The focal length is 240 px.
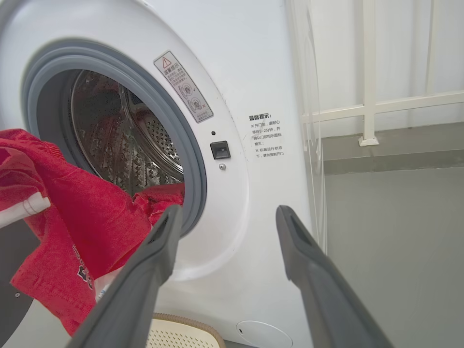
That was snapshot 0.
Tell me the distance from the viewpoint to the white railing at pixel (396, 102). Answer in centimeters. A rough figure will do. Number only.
87
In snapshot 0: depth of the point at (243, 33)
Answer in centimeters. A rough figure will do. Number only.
20
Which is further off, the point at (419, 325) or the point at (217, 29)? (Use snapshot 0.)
point at (419, 325)
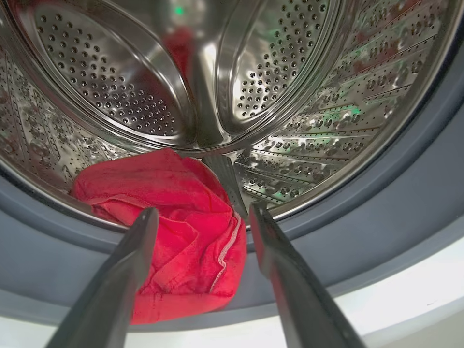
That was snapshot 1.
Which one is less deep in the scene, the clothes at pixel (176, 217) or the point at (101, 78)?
clothes at pixel (176, 217)
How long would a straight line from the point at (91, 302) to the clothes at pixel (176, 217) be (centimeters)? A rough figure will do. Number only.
14
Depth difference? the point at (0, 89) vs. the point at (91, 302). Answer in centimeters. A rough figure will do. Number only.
18
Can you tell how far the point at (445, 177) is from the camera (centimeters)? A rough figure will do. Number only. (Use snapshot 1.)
15
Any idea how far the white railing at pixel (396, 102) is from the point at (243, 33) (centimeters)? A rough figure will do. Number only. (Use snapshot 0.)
91
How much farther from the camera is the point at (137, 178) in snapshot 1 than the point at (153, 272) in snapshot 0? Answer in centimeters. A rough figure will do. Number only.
17
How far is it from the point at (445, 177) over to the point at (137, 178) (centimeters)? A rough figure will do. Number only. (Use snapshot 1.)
25
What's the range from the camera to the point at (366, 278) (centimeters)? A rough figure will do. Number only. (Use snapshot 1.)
17
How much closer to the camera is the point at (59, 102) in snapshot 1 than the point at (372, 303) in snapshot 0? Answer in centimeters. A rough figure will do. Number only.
18
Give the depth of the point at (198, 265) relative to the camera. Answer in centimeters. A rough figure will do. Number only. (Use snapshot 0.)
41
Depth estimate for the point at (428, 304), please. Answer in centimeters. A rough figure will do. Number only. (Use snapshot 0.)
49
